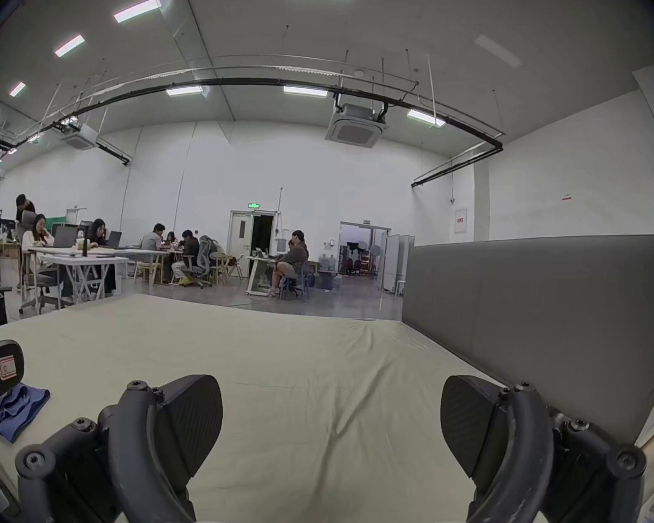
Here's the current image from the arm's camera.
Tell me if the point at x=475, y=124 is nearer to the camera than 4 meters. Yes or no?

no

What is the depth value of the point at x=350, y=157? Reply in plain English.

7.43 meters.

the camera and the point at x=440, y=312 more than 2 meters apart? Yes or no?

no

What's the depth to the point at x=372, y=408? Reply in plain English.

0.53 meters.

Straight-line distance, the point at x=440, y=312 to the point at x=531, y=202? Reply in plain English.

It comes to 6.93 meters.

